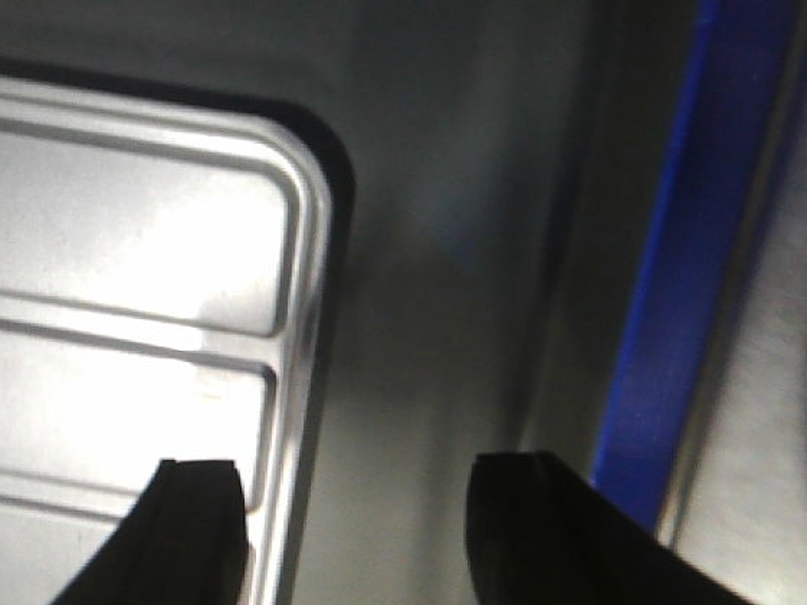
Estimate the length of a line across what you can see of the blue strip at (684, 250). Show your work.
Physical span ≈ 1.7 cm
Edge pixels: (646, 242), (729, 261)
Apparent span = √((729 − 646)² + (261 − 242)²) = 85 px
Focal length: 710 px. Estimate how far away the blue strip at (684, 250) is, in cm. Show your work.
Distance from the camera = focal length × physical span ÷ apparent span = 710 × 1.7 ÷ 85 = 14.2 cm
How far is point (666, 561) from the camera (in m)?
0.078
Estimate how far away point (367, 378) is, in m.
0.155
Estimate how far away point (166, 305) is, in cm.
14.9
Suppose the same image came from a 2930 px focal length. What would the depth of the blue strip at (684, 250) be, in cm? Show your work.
Distance from the camera = focal length × physical span ÷ apparent span = 2930 × 1.7 ÷ 85 = 58.6 cm
